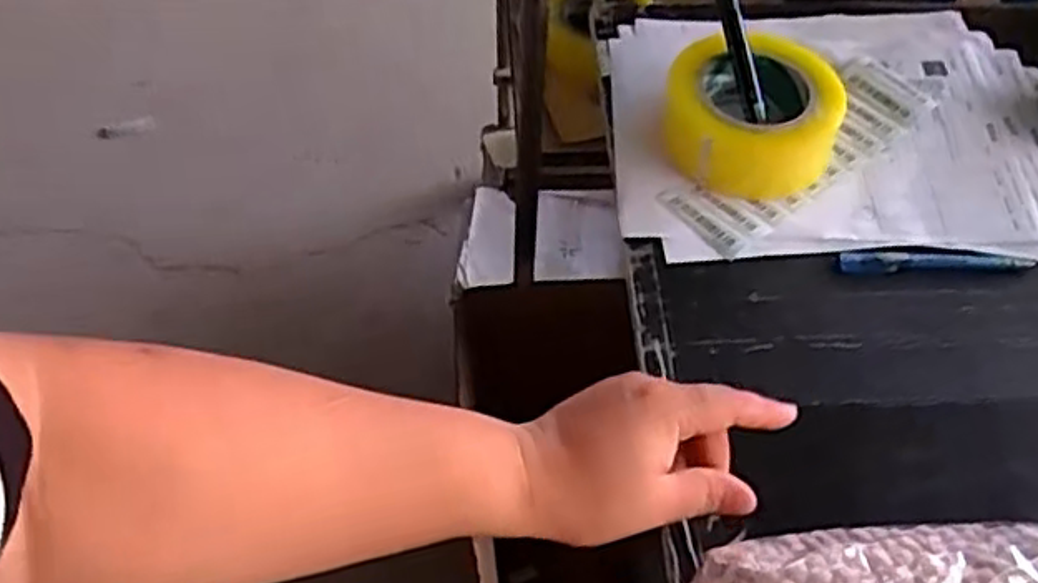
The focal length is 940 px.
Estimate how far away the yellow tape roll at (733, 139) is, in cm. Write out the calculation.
Edges: (661, 117), (845, 116)
True size ≈ 13.1 cm
Size in pixels = √((845 - 661)² + (117 - 116)²) = 184 px
Distance from the camera = focal length · true size / size in pixels = 940 · 13.1 / 184 = 66.9 cm
